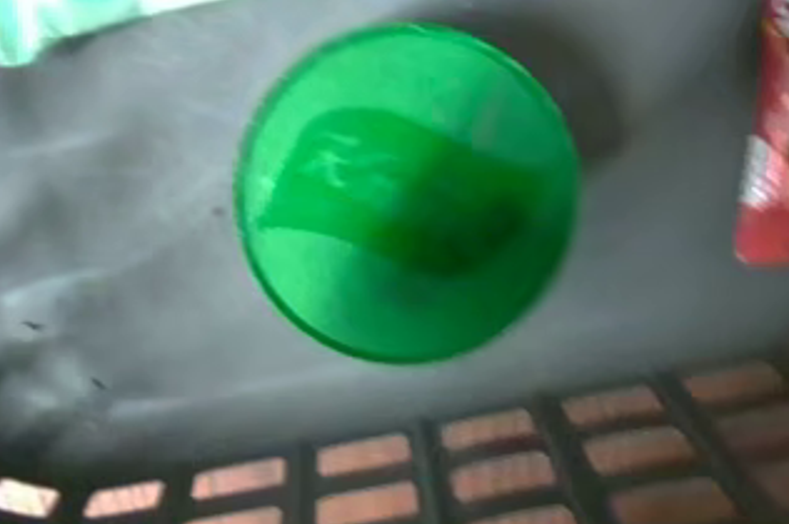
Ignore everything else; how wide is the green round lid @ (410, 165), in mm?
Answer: Approximately 65 mm.
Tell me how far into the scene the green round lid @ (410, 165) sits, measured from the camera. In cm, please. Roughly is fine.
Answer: It's 15 cm away.
